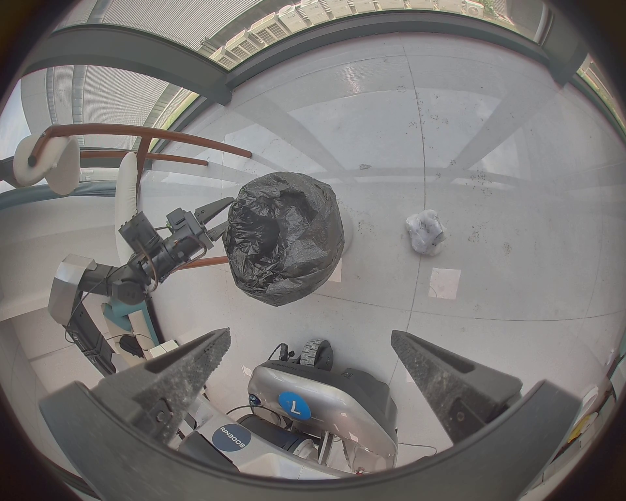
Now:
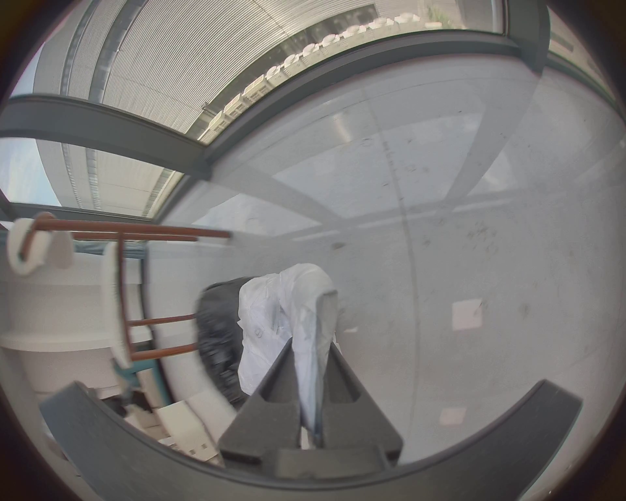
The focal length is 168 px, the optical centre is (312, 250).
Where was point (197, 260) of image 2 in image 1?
[204, 185]
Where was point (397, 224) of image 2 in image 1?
[417, 159]
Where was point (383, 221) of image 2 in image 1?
[406, 155]
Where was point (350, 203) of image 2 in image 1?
[378, 135]
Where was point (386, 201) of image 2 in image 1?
[410, 139]
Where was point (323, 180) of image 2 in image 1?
[356, 112]
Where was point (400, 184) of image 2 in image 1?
[424, 129]
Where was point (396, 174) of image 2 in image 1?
[422, 120]
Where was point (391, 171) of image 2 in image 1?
[418, 117]
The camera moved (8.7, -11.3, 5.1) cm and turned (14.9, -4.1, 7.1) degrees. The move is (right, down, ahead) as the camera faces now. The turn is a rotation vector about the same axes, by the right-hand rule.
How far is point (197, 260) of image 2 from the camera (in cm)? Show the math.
Same point in image 1: (204, 185)
Lens distortion: too large to triangulate
Estimated depth ≈ 80.9 cm
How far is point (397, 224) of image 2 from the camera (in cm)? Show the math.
Same point in image 1: (417, 159)
Lens distortion: too large to triangulate
Estimated depth ≈ 34.2 cm
